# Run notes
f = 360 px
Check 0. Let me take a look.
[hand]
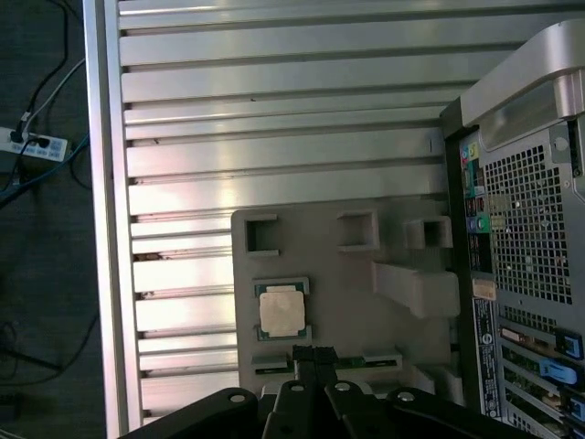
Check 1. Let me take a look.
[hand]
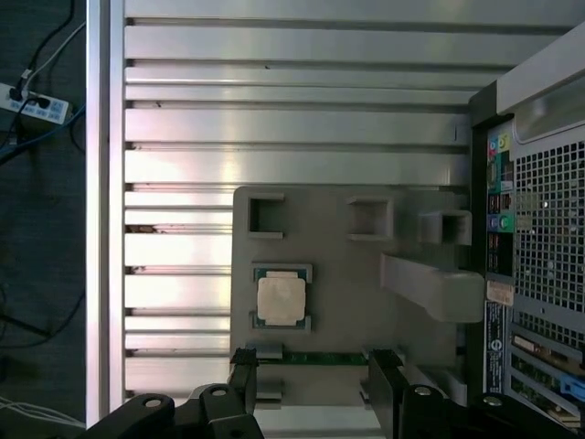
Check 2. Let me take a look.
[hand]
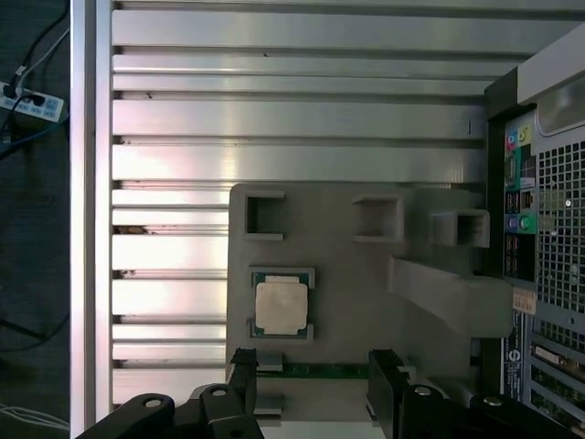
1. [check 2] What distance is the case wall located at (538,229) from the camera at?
approximately 26.8 cm
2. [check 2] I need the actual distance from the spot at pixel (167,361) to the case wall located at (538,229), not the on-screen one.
approximately 32.3 cm
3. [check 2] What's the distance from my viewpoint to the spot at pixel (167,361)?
approximately 32.1 cm
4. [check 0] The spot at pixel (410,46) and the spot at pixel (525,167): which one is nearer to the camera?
the spot at pixel (525,167)
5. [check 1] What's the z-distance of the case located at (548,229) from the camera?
approximately 25.7 cm
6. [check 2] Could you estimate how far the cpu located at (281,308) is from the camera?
approximately 30.0 cm
